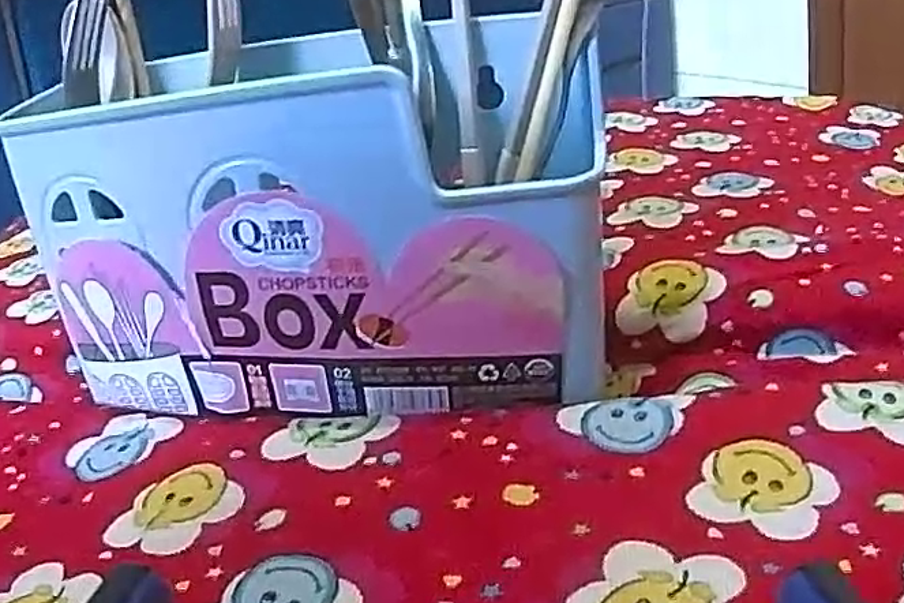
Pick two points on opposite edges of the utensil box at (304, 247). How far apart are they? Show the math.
True size ≈ 12.5 cm
Edges: (294, 38), (313, 415)
Size in pixels = √((313 − 294)² + (415 − 38)²) = 377 px
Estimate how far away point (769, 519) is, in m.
0.191
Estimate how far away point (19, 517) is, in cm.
22.7
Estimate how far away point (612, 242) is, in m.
0.333
